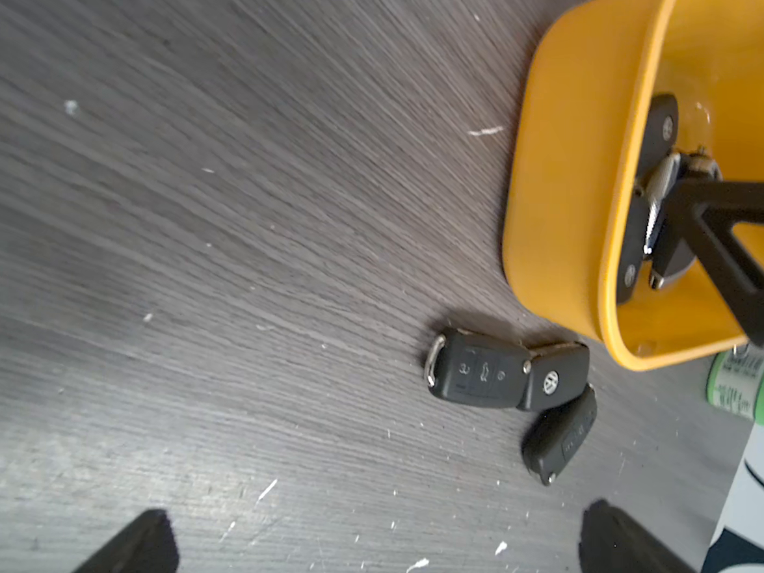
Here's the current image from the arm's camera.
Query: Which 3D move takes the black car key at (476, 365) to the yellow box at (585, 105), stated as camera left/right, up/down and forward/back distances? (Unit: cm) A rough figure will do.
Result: right: 4, up: 10 and back: 3
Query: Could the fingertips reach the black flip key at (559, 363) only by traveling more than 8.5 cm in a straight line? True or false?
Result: True.
